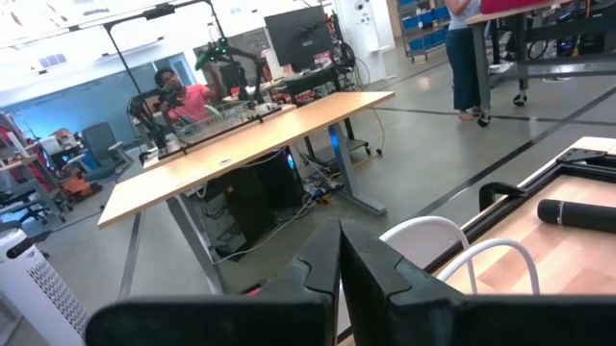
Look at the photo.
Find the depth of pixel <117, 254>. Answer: 2.901 m
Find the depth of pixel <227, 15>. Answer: 3.517 m
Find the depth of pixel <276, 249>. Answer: 2.198 m
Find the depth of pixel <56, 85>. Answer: 4.049 m
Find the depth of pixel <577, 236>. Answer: 0.472 m
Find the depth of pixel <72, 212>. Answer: 4.570 m
